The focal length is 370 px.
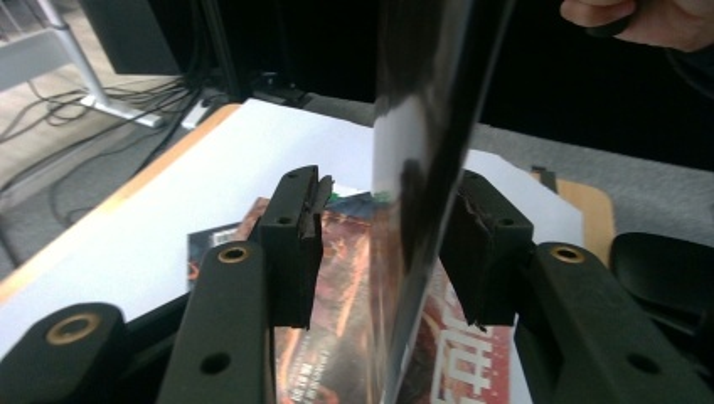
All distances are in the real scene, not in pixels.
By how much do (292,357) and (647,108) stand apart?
1265 millimetres

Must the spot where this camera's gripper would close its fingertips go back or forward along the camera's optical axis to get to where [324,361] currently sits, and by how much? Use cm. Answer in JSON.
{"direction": "forward", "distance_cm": 16.1}

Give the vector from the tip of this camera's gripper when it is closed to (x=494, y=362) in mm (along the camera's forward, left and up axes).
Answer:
(165, -95, -121)

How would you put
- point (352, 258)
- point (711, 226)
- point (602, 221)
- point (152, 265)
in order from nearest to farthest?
1. point (352, 258)
2. point (152, 265)
3. point (602, 221)
4. point (711, 226)

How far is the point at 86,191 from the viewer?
141.7 cm

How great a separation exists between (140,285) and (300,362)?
0.195 meters

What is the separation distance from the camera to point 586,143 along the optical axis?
1245 millimetres

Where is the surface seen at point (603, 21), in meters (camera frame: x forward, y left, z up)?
(0.190, -0.130, 0.095)

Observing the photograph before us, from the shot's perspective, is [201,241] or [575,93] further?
[575,93]

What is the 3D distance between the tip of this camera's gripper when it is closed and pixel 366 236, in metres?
0.246

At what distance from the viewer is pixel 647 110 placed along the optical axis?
106.8 centimetres

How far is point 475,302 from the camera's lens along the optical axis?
81mm

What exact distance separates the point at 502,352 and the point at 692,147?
1.258m

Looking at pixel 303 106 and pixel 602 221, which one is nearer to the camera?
pixel 602 221

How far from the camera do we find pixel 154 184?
0.460 meters

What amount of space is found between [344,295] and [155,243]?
0.742ft

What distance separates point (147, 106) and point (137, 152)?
1.213 ft

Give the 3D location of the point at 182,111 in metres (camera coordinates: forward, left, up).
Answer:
(1.782, 0.851, 0.440)

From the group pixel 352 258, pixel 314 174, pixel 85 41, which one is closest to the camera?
pixel 314 174

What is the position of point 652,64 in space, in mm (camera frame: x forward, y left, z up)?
(982, -803, 371)

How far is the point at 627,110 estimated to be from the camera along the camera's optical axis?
108.8cm

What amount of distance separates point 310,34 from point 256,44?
310 millimetres

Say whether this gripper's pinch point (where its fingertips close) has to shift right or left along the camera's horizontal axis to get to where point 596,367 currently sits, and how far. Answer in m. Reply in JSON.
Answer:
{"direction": "right", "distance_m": 0.022}

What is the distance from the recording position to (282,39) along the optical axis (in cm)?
147.0

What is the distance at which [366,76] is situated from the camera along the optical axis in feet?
4.735

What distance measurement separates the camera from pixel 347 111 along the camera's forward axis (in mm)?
1839

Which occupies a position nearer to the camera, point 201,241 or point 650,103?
point 201,241
